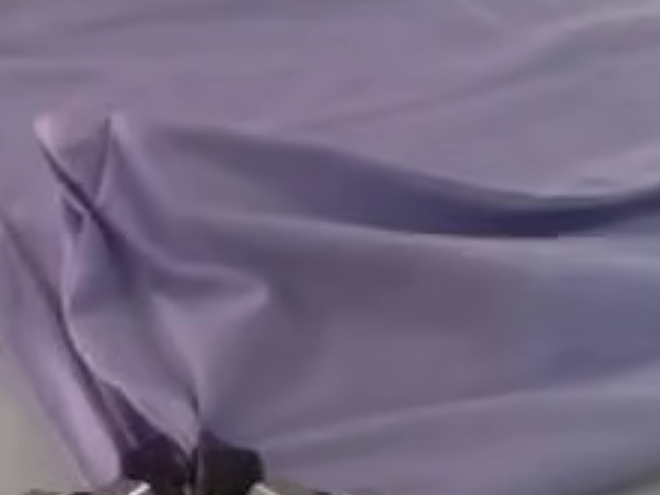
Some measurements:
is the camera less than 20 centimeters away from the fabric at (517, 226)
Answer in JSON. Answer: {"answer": false}
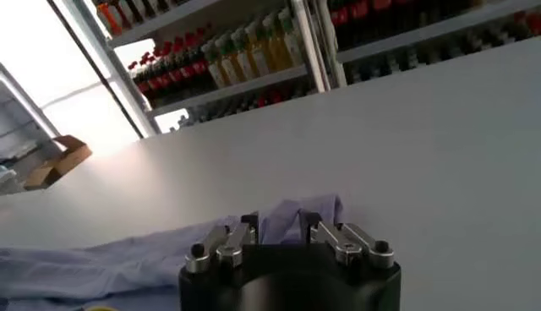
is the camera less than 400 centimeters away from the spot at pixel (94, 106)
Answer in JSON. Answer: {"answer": true}
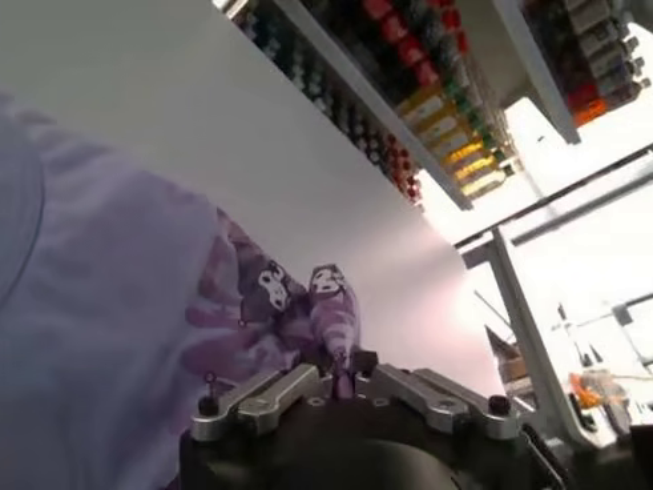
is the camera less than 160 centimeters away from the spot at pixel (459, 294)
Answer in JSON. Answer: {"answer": true}
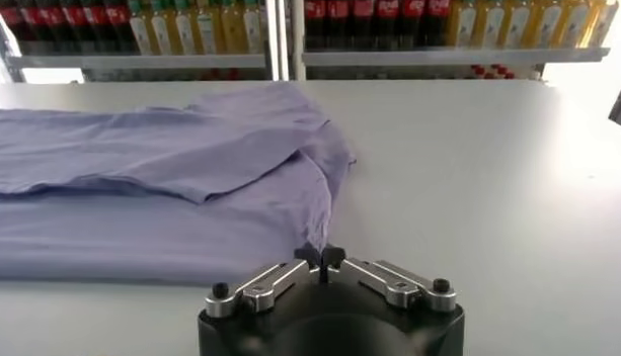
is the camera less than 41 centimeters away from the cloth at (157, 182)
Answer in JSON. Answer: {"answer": true}
